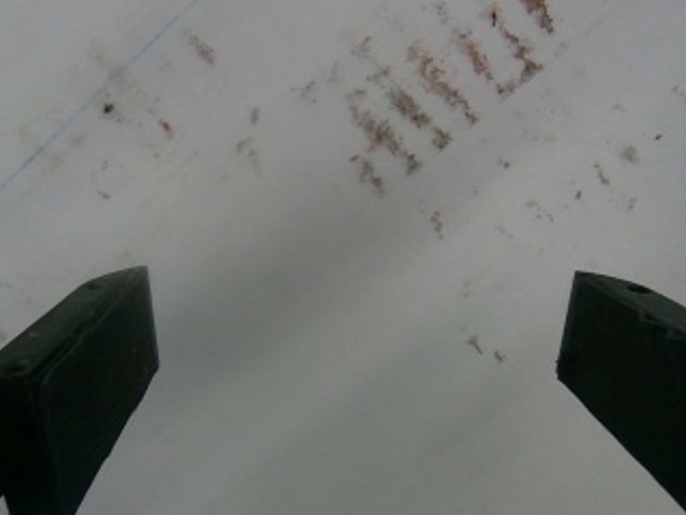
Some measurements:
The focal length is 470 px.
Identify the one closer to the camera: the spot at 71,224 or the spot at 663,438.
the spot at 663,438
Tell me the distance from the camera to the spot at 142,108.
13.3 centimetres
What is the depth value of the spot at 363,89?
13.9 centimetres
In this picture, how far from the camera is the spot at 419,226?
15.2 centimetres
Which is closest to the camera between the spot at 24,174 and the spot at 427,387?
the spot at 24,174
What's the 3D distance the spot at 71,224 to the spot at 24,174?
2.0 centimetres
